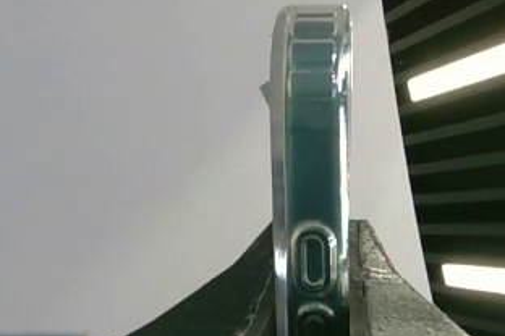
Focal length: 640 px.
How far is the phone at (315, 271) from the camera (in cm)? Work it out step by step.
True span: about 1.0 cm
Opposite edges: (275, 271), (347, 271)
Apparent span = 347 - 275 = 72 px
Depth = focal length * true span / apparent span = 640 * 1.0 / 72 = 8.9 cm
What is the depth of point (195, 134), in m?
0.89
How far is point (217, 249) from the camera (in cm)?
89.4
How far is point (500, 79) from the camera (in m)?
2.55
